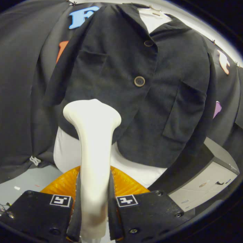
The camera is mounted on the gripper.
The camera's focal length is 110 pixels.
### Nearer to camera: the white garment steamer near (93, 152), or the patch pocket near (183, 113)? Answer in JSON.
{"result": "white garment steamer"}

### depth check: the surface at (122, 41) vs the surface at (29, 77), which is farther
Answer in JSON.
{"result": "surface at (29, 77)"}

### Of the surface at (18, 158) and the dark jacket near (135, 93), which is a longer way from the camera? Answer in JSON.
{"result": "surface at (18, 158)"}

